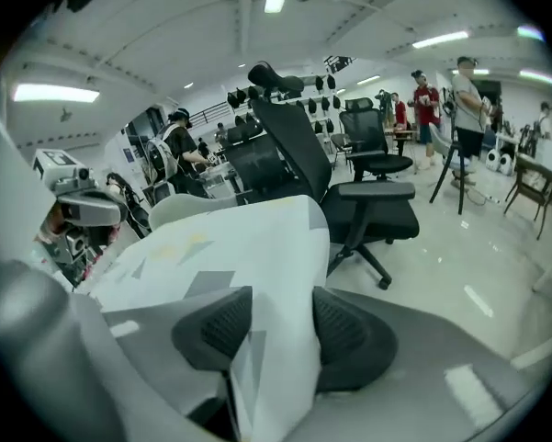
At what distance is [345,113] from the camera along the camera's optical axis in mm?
1249

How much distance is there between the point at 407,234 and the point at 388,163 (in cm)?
102.5

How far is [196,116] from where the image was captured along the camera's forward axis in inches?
239.55

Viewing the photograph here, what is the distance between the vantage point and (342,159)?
2902mm

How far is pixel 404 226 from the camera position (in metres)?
0.444

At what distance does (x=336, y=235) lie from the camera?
606mm

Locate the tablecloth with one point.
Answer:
(226, 250)

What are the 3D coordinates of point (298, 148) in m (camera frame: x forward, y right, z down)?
(0.575, 0.097, -0.326)

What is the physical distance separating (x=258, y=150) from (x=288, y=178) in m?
0.418

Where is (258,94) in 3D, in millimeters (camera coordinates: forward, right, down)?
(1827, -311, -2109)

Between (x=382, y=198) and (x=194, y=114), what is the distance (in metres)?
9.498

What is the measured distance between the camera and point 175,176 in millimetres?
1093

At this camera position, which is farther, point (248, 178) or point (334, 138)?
point (334, 138)

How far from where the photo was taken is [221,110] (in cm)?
622.0

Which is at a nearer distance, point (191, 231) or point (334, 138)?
point (191, 231)

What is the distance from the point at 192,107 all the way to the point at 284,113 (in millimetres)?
8871

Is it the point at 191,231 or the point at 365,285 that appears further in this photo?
the point at 365,285

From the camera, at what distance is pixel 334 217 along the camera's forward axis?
612 millimetres
